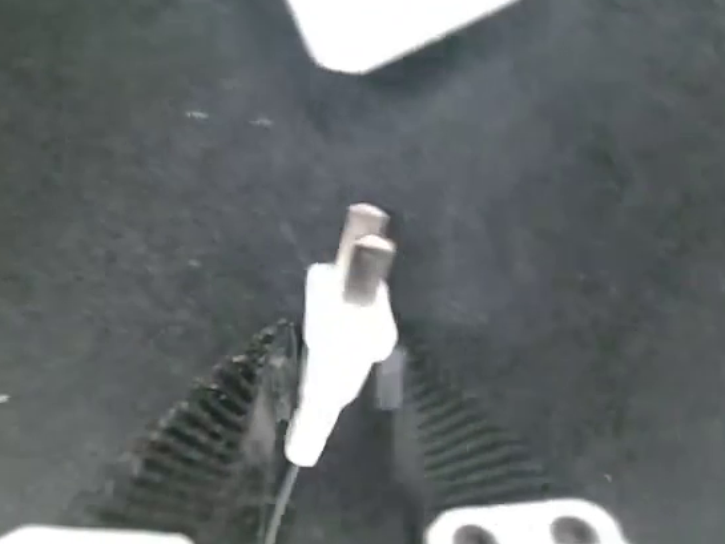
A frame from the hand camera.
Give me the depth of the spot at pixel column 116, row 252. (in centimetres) The depth is 10.8 centimetres.
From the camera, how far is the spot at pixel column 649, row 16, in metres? Around 0.106 metres.
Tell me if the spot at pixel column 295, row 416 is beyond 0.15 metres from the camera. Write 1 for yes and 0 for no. 0
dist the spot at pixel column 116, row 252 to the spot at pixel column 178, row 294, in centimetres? 1.3 centimetres
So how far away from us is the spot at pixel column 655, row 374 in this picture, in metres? It's about 0.135 metres away.
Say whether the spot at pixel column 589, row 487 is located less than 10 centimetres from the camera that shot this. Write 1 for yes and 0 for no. 0
